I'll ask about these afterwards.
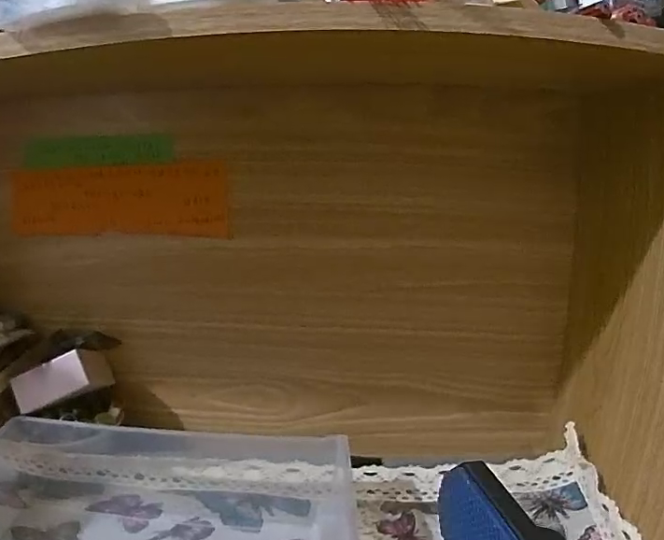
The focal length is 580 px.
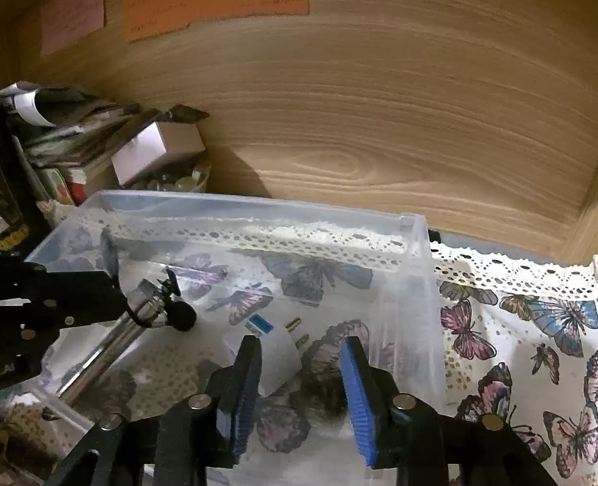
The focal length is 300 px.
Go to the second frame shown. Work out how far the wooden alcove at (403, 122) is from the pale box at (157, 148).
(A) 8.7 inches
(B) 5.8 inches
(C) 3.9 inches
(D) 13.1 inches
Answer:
(A) 8.7 inches
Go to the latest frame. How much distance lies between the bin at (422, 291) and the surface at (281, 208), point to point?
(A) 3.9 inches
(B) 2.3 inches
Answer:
(A) 3.9 inches
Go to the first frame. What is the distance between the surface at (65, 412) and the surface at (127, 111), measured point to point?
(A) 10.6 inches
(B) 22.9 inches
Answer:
(A) 10.6 inches
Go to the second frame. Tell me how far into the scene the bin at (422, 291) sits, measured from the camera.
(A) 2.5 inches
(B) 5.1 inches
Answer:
(B) 5.1 inches
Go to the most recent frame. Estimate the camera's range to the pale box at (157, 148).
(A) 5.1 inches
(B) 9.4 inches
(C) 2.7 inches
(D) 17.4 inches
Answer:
(B) 9.4 inches
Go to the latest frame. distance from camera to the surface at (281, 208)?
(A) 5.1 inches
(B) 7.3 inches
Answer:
(B) 7.3 inches
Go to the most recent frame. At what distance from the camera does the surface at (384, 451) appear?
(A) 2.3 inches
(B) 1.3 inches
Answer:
(A) 2.3 inches
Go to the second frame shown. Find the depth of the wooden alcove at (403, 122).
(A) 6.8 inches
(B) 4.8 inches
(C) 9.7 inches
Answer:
(C) 9.7 inches
